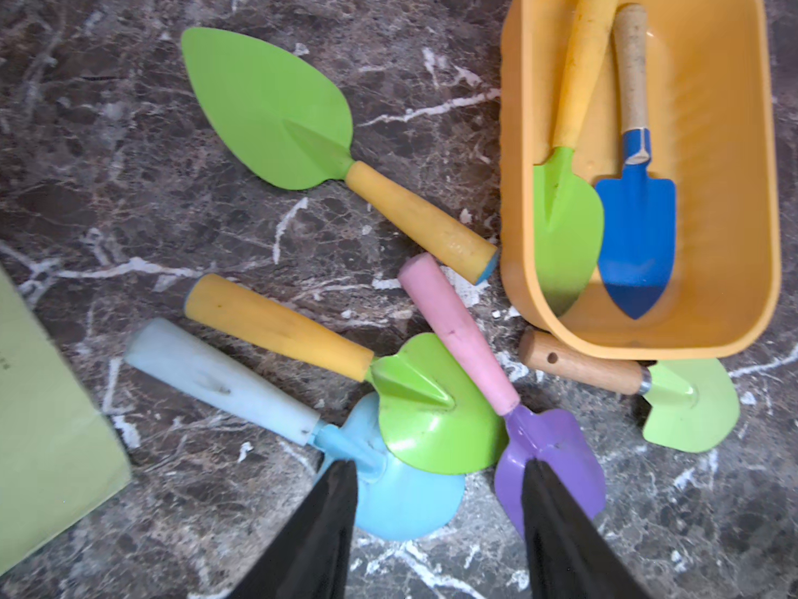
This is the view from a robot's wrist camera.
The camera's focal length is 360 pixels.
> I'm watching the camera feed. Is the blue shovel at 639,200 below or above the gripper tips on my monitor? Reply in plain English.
The blue shovel at 639,200 appears above the gripper tips in the photo.
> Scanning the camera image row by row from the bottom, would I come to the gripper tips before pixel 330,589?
No.
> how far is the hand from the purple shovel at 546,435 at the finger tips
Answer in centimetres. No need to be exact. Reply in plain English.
Right now, the purple shovel at 546,435 is 15 cm from the gripper tips.
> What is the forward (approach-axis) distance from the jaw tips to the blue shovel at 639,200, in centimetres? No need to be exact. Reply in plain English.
In the gripper's forward direction, the gap from the tips to the blue shovel at 639,200 measures 19 cm.
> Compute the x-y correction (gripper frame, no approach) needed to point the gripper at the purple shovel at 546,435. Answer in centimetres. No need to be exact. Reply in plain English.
Aligning the claw with the purple shovel at 546,435 in the gripper frame takes 7 cm to the right and 9 cm down.
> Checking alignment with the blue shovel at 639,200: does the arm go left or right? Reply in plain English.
With respect to the fingers, the blue shovel at 639,200 is located on the right.
